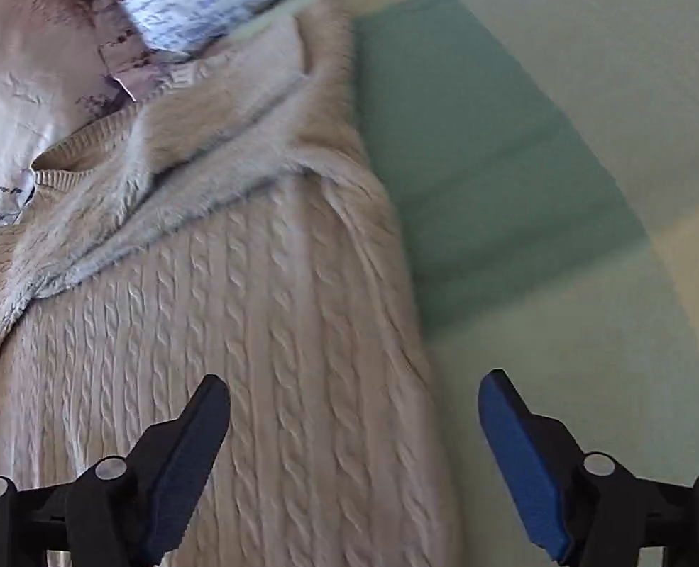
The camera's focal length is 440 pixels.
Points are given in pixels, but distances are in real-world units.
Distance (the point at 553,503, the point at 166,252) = 221 mm
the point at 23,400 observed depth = 251 mm
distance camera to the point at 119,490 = 66 mm
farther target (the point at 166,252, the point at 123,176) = the point at 123,176
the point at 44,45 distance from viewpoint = 269 mm
